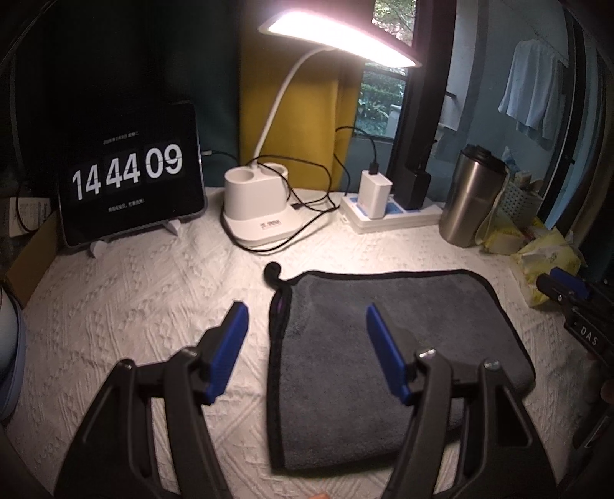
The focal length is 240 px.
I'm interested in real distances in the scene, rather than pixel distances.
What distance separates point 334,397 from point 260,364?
0.070 m

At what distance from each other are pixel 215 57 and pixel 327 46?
0.193 metres

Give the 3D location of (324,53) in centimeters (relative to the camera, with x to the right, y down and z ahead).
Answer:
(2.3, -24.0, 21.5)

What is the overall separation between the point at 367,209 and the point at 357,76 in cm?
20.1

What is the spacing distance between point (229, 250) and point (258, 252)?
3.8 cm

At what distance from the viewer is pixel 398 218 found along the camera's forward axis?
350 millimetres

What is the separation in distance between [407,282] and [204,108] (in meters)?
0.378

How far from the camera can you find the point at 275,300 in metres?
0.238

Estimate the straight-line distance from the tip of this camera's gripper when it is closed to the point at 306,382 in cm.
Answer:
8.1

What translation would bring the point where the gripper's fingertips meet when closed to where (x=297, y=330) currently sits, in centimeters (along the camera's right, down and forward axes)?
(-0.7, 3.7, 7.0)

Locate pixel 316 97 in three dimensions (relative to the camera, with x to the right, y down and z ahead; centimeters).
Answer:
(1.4, -20.0, 26.5)

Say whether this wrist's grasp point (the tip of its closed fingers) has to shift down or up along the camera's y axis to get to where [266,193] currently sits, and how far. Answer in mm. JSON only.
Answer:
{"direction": "up", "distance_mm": 111}

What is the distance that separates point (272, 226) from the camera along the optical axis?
320mm

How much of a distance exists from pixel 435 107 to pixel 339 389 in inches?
21.36

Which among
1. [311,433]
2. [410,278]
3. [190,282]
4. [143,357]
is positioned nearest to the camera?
[311,433]

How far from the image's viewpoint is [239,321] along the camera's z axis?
0.338ft

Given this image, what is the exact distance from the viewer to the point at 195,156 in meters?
0.301

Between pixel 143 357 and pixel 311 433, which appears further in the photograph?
pixel 143 357

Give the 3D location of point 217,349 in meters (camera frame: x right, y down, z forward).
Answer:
(-0.033, 0.038, 0.078)

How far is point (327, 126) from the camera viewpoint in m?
0.299

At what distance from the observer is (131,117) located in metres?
0.237

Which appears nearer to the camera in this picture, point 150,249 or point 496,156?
point 150,249

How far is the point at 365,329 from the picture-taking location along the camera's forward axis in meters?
0.213

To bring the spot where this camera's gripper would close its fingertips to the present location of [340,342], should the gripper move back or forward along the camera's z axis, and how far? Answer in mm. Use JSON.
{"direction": "forward", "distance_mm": 70}

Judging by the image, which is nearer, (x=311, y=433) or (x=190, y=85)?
(x=311, y=433)

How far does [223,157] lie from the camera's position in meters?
0.350

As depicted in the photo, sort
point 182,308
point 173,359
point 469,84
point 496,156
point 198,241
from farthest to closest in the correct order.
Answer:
point 496,156, point 469,84, point 198,241, point 182,308, point 173,359
